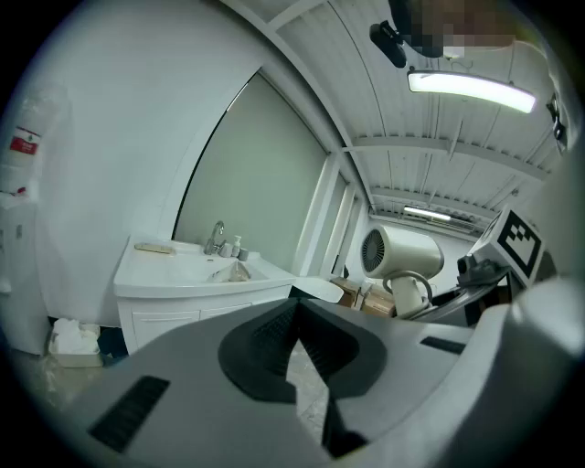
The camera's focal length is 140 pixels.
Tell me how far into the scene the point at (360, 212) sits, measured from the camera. approximately 3.57 meters
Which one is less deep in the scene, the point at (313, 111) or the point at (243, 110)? the point at (243, 110)
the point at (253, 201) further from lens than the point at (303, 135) no
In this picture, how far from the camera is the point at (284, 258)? approximately 1.89 meters
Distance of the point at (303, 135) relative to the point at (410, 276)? approximately 2.02 meters
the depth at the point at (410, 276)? approximately 0.14 meters
